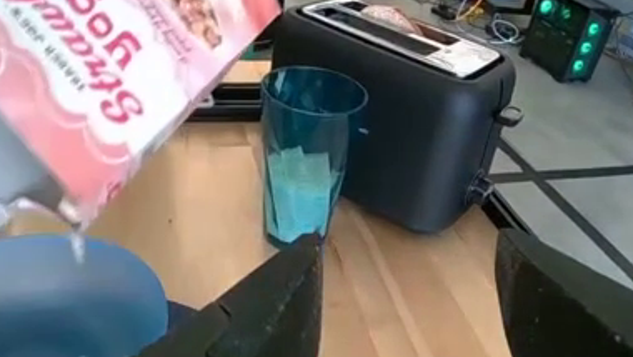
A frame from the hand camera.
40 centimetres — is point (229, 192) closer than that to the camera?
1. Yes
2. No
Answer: 2
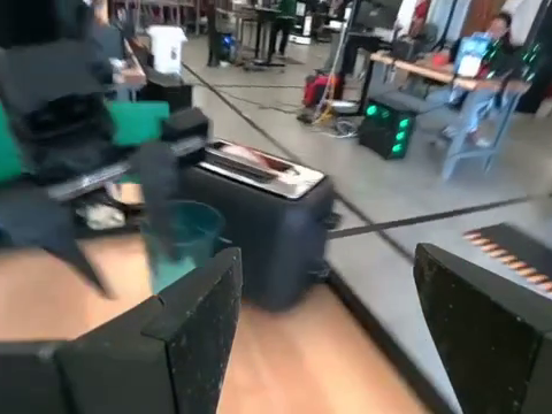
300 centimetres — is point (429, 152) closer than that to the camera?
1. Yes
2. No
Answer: 2
